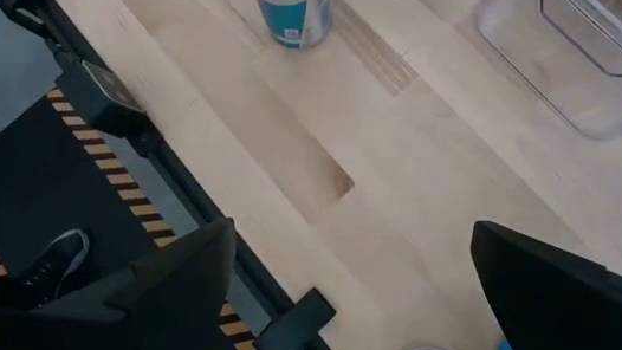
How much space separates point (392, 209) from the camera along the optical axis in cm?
28.5

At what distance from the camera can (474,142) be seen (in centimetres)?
28.5

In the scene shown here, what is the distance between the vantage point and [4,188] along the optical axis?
4.049 ft

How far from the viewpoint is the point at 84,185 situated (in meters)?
1.20

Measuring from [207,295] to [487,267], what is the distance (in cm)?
6.9

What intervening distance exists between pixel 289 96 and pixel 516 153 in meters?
0.18

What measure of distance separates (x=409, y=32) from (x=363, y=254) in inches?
7.04

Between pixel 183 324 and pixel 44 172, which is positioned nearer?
pixel 183 324

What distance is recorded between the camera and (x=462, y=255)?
276 mm

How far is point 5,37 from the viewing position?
134.7cm

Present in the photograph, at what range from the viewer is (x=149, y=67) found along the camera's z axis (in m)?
0.32

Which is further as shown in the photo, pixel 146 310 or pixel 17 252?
pixel 17 252

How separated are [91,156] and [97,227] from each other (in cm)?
22.6

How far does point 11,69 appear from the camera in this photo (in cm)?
132.7

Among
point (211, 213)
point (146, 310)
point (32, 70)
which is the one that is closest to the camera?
point (146, 310)

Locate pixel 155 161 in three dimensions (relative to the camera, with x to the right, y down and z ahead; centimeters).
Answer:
(-12.5, -1.1, 31.1)

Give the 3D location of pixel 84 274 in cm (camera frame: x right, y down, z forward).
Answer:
(-67.9, 30.0, 116.4)

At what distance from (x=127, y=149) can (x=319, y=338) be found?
1111 millimetres

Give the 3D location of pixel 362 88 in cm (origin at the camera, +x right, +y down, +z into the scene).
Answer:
(4.1, -6.9, 30.0)

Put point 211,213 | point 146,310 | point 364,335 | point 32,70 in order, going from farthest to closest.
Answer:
point 32,70 → point 211,213 → point 364,335 → point 146,310

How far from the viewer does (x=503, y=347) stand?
258 mm

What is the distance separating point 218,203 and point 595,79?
271mm

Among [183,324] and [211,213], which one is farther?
[211,213]
